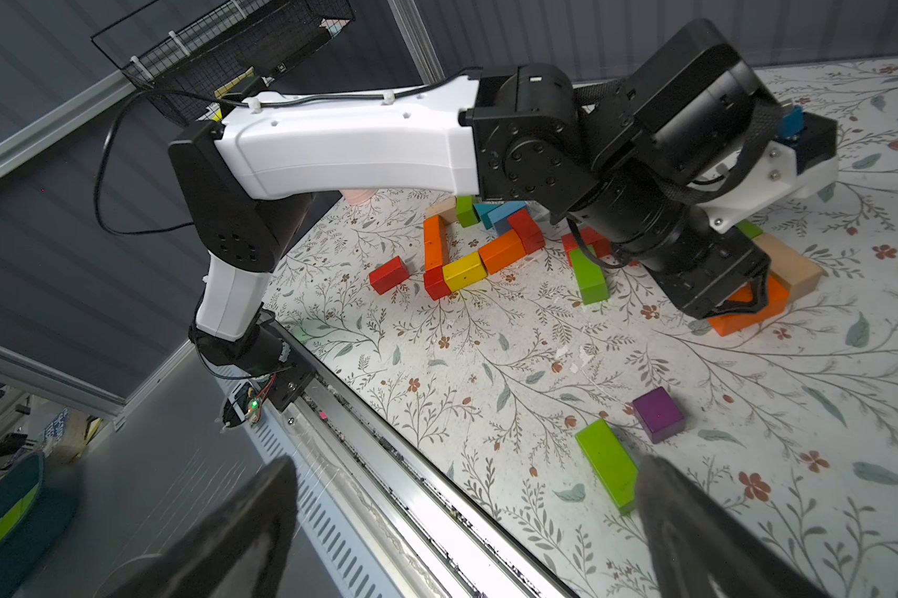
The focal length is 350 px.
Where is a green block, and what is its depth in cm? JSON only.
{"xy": [609, 458], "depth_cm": 29.2}
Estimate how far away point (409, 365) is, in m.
0.47
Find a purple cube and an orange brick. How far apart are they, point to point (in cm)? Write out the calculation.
Purple cube: at (661, 419), depth ≈ 29.5 cm
Orange brick: at (504, 250), depth ≈ 49.1 cm
Offset in the image plane ≈ 18.5 cm
Depth offset = 49.1 − 29.5 = 19.6 cm
Straight-line distance = √(offset in the image plane² + depth offset²) = √(18.5² + 19.6²) = 27.0 cm
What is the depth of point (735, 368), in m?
0.32
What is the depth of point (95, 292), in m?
0.63
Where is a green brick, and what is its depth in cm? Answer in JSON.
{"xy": [468, 211], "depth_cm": 57.8}
